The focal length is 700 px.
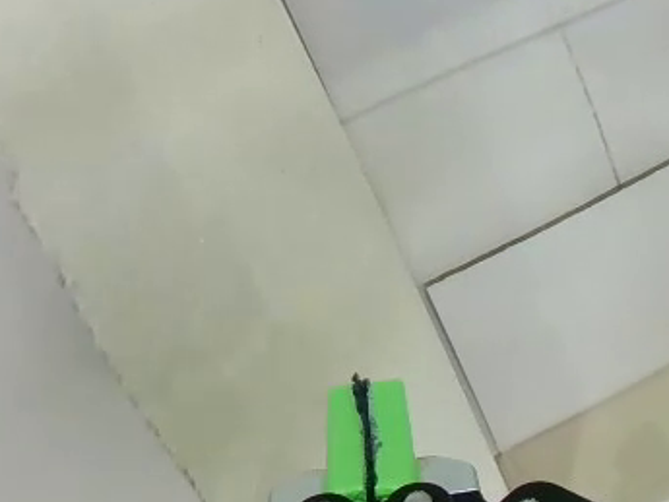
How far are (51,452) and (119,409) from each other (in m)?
0.058

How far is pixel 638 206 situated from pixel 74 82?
1.005 ft

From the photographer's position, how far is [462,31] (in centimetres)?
32.8

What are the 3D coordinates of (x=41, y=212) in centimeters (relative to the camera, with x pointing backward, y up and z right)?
(-14.6, 0.8, -6.5)

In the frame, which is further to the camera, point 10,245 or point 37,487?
point 37,487

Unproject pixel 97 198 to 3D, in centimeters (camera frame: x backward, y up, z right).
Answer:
(-16.0, 1.2, -5.6)

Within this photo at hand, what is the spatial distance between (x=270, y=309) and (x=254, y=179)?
0.038 metres

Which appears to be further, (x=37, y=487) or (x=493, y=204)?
(x=37, y=487)

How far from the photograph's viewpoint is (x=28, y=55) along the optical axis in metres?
0.147

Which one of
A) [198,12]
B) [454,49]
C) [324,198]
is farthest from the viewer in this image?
[454,49]

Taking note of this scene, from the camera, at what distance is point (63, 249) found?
149 millimetres

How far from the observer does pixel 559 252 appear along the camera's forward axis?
1.200ft

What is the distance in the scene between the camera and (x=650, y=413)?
0.373m

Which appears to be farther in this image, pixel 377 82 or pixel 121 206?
pixel 377 82

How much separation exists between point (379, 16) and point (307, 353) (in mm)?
182

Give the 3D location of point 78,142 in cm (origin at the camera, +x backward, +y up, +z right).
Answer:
(-15.7, 2.5, -6.0)

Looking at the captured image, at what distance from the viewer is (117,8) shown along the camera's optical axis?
17.0 cm

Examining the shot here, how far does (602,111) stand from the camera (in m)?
0.344

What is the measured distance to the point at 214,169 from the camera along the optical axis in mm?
193

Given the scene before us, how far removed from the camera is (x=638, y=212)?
36.2cm

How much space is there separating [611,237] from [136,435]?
29.1cm

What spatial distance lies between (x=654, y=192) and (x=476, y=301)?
11.6cm

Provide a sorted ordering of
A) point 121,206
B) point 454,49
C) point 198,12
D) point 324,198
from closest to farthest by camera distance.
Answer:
point 121,206 → point 198,12 → point 324,198 → point 454,49
